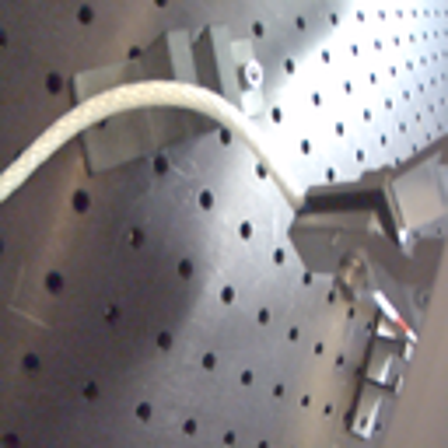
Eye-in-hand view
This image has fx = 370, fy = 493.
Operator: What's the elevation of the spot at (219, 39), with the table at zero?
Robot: Approximately 27 mm
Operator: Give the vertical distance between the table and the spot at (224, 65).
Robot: Approximately 28 mm
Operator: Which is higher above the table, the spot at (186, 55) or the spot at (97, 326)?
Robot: The spot at (186, 55)
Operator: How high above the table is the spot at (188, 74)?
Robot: Approximately 28 mm
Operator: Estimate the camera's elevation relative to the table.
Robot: Approximately 135 mm
